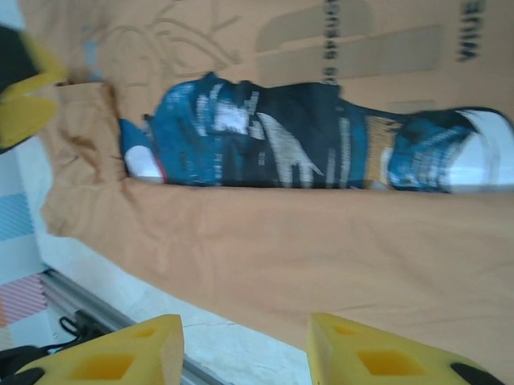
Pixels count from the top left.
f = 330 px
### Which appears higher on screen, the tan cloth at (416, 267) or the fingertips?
the tan cloth at (416, 267)

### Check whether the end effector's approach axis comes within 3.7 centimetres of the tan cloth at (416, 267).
no

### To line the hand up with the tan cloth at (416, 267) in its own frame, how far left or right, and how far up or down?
3.4 inches right, 1.1 inches down

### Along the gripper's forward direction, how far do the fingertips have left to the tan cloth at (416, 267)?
2.6 inches

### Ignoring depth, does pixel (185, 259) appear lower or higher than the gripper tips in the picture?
higher

